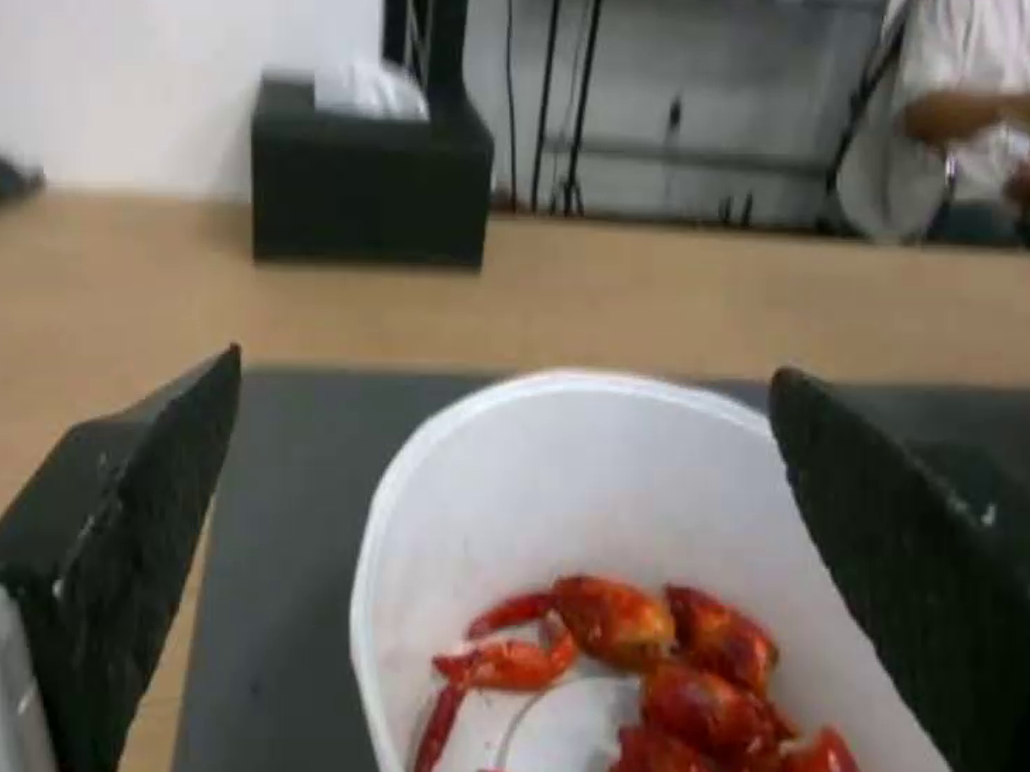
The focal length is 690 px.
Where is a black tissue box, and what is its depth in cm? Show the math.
Pixel: (349, 188)
Opposite edges: (253, 168), (489, 177)
Size in the image = √((489 − 253)² + (177 − 168)²) = 236 px
Actual size ≈ 19.5 cm
Depth = focal length × actual size / size in the image = 690 × 19.5 / 236 = 57.0 cm
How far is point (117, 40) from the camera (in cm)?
60.9
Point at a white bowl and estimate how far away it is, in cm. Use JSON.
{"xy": [641, 481], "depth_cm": 31.9}
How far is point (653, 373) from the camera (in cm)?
53.5
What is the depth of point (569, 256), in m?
0.68
